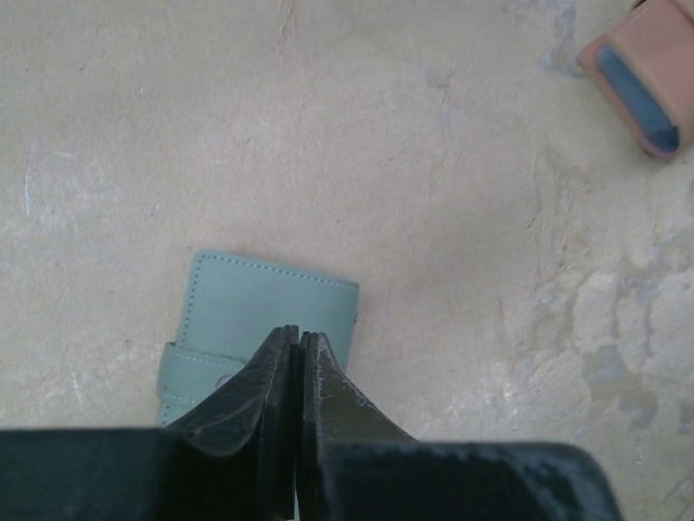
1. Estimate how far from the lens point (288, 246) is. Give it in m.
Maybe 0.223 m.
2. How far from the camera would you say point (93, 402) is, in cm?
Roughly 20.0 cm from the viewpoint.
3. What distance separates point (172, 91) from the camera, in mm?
222 mm from the camera.
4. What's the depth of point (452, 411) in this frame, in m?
Roughly 0.229 m.
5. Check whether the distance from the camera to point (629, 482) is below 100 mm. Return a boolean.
false
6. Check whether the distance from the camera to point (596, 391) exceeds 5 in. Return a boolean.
true
